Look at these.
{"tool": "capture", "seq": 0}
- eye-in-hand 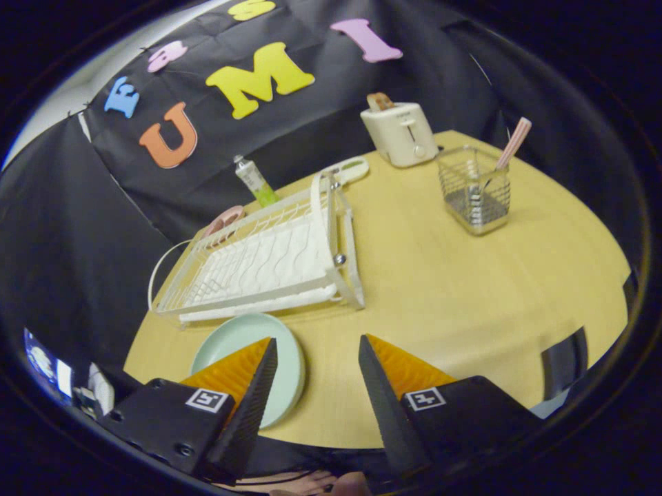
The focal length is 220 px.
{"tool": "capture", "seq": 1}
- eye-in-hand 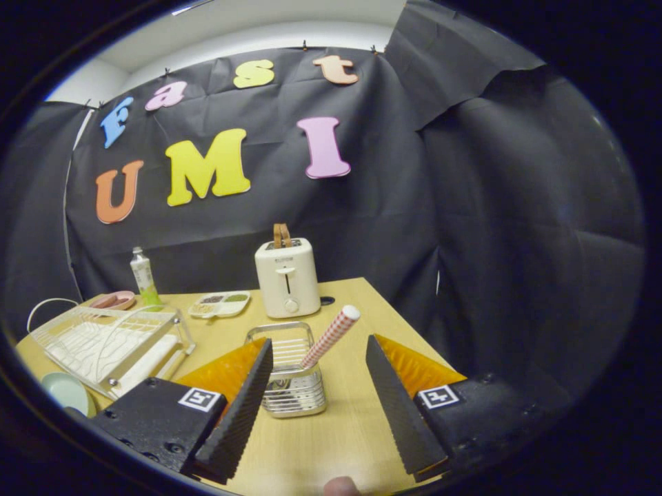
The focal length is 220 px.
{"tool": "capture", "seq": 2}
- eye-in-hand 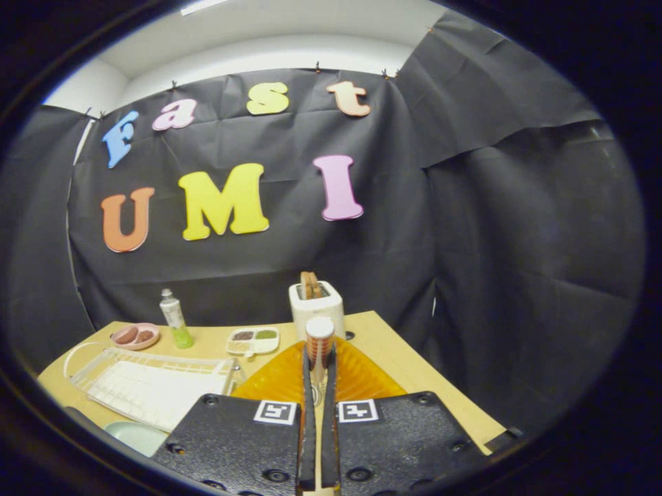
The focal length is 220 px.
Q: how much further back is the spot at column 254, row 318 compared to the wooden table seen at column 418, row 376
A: Roughly 42.7 centimeters.
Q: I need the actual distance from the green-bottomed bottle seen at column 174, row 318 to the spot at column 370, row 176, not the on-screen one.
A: Best guess: 92.8 centimeters.
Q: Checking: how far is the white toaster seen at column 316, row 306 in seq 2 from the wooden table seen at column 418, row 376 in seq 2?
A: Approximately 30.7 centimeters.
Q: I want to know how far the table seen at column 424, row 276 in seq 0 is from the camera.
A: It's about 23.3 centimeters away.
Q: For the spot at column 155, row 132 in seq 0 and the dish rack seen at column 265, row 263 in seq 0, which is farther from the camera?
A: The spot at column 155, row 132 in seq 0 is further.
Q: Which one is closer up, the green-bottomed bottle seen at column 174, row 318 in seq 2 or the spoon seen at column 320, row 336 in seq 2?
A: The spoon sits closer.
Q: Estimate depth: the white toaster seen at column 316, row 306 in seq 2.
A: Maybe 51.2 centimeters.
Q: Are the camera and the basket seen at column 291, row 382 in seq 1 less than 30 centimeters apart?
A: Yes.
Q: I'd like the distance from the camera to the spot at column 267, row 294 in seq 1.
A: Around 43.8 centimeters.
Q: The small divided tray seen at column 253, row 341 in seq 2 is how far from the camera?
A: It's 58.0 centimeters away.
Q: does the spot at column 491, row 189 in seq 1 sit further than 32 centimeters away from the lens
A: Yes.
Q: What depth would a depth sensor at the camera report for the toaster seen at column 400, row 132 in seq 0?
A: The depth is 41.4 centimeters.
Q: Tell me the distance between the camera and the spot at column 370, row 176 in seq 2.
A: Approximately 87.9 centimeters.
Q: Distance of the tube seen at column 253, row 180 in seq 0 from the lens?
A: Its depth is about 56.5 centimeters.
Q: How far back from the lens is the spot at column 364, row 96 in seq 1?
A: 73.7 centimeters from the camera.
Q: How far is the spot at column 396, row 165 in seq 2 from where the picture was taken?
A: It's 89.8 centimeters away.
